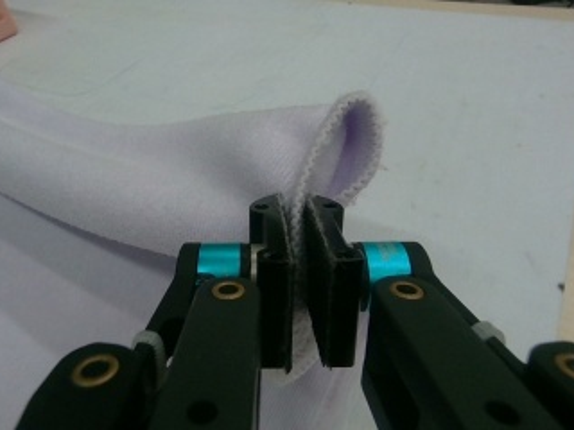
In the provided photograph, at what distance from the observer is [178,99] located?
11.30 inches

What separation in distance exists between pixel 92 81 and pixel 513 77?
1.055 feet

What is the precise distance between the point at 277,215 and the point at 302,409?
0.079 meters

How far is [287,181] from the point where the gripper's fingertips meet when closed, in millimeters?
26

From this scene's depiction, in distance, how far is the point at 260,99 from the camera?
0.276 m

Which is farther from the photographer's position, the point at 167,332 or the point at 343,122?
the point at 343,122

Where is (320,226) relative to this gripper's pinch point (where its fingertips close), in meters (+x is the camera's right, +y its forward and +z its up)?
(0.009, -0.021, 0.006)

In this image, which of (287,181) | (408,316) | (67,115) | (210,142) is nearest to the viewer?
(408,316)

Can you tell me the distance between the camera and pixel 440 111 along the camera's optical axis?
0.817ft

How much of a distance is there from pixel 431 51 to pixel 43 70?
34.4 cm

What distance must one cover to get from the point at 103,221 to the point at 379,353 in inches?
5.60

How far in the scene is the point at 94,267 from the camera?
18.5cm

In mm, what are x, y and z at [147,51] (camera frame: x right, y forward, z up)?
(-130, 354, 154)

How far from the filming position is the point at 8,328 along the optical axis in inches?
6.48

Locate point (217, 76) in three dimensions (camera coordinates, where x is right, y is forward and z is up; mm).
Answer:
(-55, 305, 110)

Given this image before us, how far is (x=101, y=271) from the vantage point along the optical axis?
0.183 m

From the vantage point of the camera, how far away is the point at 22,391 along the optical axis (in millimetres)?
145

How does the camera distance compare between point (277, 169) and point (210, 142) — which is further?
point (210, 142)

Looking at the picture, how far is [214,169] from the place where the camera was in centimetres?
15.9

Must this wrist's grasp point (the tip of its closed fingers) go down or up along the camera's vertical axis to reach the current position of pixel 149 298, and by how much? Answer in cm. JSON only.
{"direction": "down", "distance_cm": 2.9}

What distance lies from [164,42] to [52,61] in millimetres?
114

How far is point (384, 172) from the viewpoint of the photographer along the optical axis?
8.49 inches

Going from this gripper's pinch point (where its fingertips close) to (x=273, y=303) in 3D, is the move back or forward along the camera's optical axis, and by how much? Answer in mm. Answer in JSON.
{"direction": "back", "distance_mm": 32}

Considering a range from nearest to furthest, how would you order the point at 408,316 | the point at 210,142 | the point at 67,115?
the point at 408,316 → the point at 210,142 → the point at 67,115

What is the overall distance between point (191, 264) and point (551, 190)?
190 mm

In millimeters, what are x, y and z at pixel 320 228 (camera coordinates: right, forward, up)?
(7, 90, -3)

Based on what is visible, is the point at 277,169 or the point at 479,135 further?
the point at 479,135
